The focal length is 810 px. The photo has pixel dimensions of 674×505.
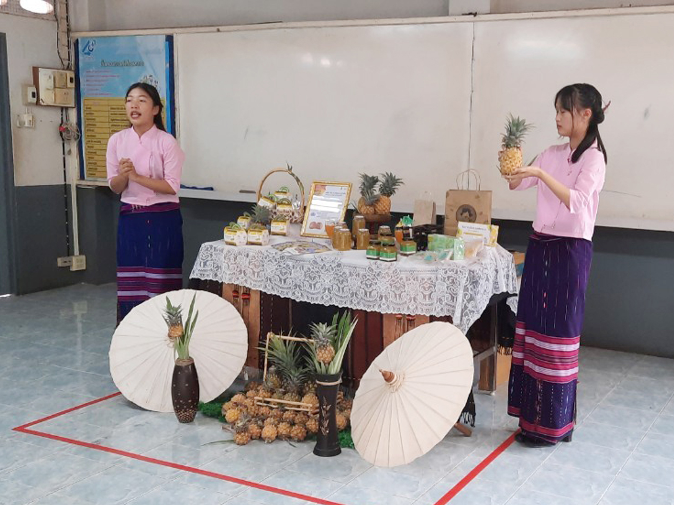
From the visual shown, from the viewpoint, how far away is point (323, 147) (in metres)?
6.47

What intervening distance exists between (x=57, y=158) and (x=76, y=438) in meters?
4.30

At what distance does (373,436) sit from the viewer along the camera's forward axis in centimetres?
356

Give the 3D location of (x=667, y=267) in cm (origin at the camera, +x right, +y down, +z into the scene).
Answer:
(224, 10, 543)

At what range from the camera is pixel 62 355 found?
5.45 meters

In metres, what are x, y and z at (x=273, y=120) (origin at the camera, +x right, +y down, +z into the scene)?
(-0.52, -1.09, 6.70)

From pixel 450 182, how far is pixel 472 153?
0.27 metres

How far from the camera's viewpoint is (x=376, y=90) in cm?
618

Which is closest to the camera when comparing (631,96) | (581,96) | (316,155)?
(581,96)

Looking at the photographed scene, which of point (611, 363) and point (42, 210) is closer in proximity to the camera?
point (611, 363)

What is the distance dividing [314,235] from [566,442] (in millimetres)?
1799

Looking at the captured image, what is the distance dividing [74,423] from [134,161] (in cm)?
168

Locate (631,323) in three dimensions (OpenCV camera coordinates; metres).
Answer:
(2.06, 0.50, 5.63)

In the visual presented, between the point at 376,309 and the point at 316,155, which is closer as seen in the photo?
the point at 376,309

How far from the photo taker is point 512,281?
4435mm

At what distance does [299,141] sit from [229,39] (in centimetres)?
109

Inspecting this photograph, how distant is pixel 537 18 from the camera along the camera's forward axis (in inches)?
216

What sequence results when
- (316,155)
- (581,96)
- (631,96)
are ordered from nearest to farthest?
(581,96) → (631,96) → (316,155)

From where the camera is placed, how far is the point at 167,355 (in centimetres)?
433

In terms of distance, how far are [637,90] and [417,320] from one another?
2.44 metres

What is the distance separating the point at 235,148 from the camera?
6.96 m

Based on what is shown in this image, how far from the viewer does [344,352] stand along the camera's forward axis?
4.06 metres

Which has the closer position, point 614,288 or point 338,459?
point 338,459
